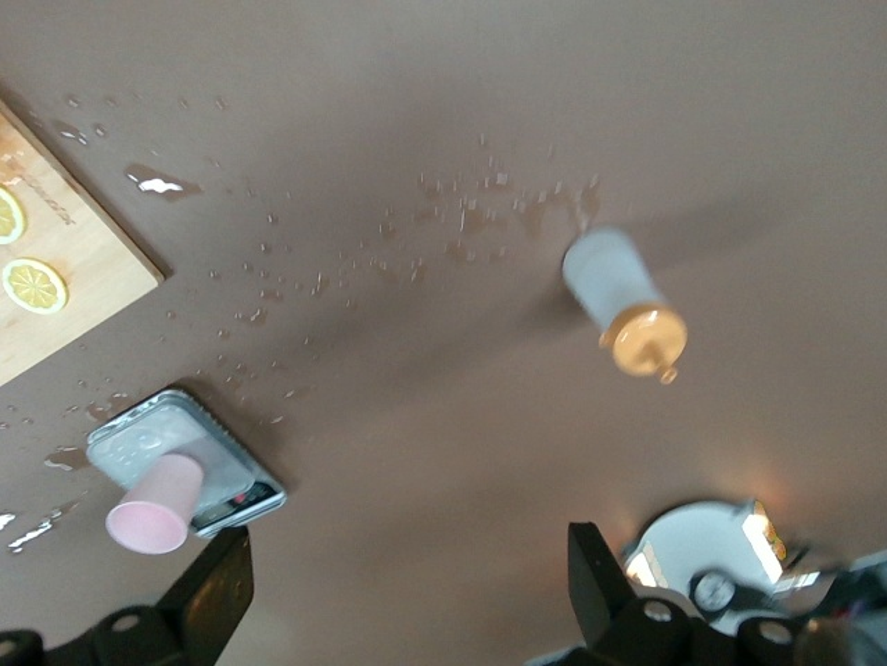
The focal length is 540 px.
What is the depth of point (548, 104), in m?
0.459
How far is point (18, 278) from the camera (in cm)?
51.8
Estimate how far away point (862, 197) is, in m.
0.500
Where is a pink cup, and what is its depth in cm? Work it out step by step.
Position in the image: (148, 521)
Endpoints: (138, 485), (188, 531)
Apparent span = sqrt((188 - 138)^2 + (531 - 485)^2) = 68 px
Actual span: about 7.0 cm
Depth = focal length * actual span / apparent span = 540 * 7.0 / 68 = 55.6 cm
